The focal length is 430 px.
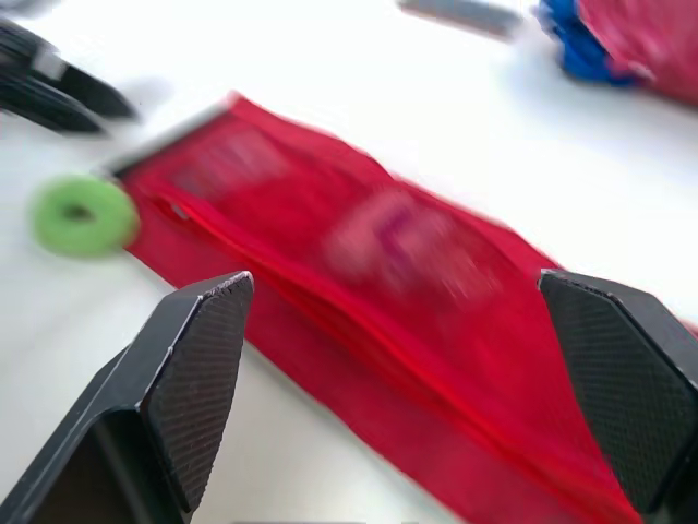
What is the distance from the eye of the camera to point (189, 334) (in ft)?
0.223

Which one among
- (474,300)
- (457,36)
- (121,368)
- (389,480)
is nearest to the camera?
(121,368)

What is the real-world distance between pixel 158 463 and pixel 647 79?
52.4 centimetres

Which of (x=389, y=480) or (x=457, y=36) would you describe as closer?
(x=389, y=480)

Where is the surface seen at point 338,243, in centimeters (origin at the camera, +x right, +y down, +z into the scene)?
(-0.8, -1.0, 28.3)

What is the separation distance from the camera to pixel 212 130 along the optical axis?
0.367m

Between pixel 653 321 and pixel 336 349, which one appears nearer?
pixel 653 321

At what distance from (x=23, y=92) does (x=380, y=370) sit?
1.111 feet

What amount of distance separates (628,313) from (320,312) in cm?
19.9

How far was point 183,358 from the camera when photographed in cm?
6.5

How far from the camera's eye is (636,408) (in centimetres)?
6.7

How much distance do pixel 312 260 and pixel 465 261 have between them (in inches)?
3.92

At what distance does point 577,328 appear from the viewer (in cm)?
8.6

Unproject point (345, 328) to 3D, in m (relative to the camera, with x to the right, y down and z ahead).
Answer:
(-0.004, 0.040, 0.249)

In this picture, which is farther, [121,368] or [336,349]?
[336,349]

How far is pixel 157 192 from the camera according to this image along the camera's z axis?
31.4cm

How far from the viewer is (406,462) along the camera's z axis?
8.06 inches

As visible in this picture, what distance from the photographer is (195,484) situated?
0.219ft

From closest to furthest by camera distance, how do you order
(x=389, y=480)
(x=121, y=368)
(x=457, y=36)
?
(x=121, y=368) → (x=389, y=480) → (x=457, y=36)

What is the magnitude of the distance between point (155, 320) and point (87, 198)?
0.270 meters

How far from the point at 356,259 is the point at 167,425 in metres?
0.217

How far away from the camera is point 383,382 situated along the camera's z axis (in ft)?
0.753

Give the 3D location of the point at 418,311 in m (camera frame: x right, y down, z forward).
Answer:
(0.040, 0.031, 0.254)
